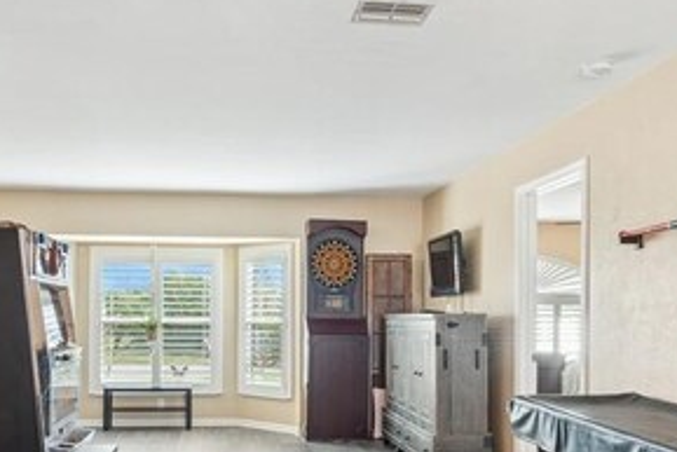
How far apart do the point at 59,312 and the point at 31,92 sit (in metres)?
1.67

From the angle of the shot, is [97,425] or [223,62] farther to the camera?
[97,425]

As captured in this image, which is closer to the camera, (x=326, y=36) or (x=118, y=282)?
(x=326, y=36)

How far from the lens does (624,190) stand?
388 cm

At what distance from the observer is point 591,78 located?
12.7 ft

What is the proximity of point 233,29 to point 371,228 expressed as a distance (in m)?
4.65

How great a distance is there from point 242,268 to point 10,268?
18.9 ft

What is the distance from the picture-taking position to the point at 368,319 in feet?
24.2

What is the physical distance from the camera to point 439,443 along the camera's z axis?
17.8ft

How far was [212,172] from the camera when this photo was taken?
20.5ft

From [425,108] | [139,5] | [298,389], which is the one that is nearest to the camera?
[139,5]

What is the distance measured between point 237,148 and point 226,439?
3.24 m

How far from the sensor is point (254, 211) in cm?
756

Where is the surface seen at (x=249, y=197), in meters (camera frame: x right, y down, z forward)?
(-0.91, -0.26, 7.53)

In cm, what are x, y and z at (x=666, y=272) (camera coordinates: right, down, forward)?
(155, 23, 345)

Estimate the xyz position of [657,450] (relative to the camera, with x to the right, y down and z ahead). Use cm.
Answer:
(100, 71, 221)

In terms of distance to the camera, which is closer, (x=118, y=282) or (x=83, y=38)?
(x=83, y=38)

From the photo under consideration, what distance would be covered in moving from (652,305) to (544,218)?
5.00m

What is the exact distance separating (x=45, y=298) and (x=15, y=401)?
458 mm

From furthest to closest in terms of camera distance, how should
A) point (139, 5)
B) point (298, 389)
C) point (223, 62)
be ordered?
point (298, 389) → point (223, 62) → point (139, 5)

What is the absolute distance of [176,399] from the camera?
7.96 m

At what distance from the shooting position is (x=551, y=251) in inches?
338

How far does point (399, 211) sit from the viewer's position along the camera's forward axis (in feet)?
25.6
